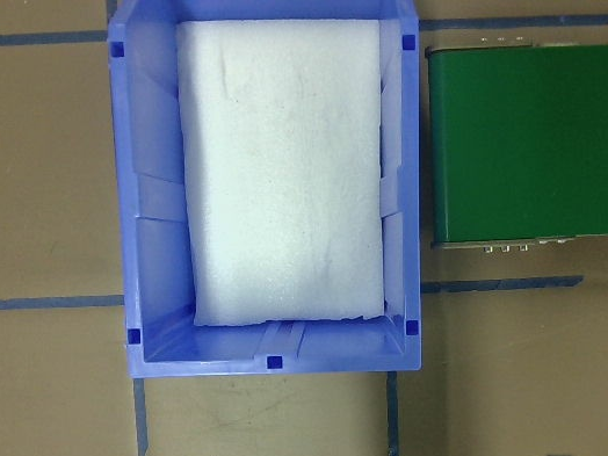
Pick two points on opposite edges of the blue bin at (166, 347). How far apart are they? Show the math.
True size ~ 20.0 cm
Opposite edges: (118, 188), (417, 186)
Apparent size = sqrt((417 - 118)**2 + (188 - 186)**2) = 299 px
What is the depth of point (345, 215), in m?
0.47
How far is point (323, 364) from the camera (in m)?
0.37
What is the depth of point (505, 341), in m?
0.52
